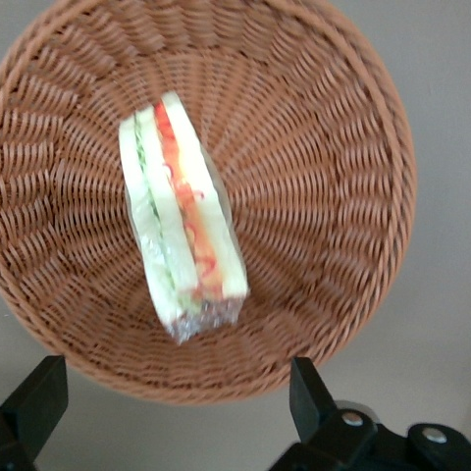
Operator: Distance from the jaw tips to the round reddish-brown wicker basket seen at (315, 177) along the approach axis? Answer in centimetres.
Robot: 13.3
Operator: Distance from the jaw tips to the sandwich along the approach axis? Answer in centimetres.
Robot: 3.7
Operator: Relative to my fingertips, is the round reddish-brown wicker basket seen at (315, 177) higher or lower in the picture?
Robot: higher
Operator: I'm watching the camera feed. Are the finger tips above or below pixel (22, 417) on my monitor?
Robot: above
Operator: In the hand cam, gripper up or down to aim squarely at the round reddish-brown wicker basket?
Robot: up
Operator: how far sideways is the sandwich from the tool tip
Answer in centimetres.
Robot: left 0.4
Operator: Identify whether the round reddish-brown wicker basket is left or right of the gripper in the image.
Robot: right
